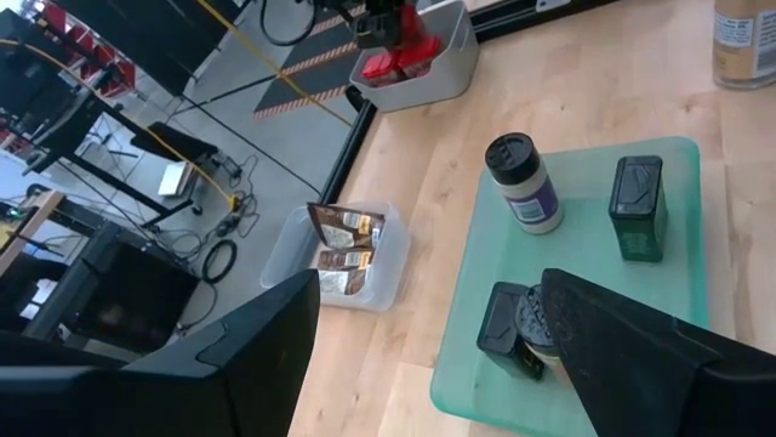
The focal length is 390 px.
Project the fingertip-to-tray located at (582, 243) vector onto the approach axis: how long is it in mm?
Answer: 260
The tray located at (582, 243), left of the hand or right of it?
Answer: right
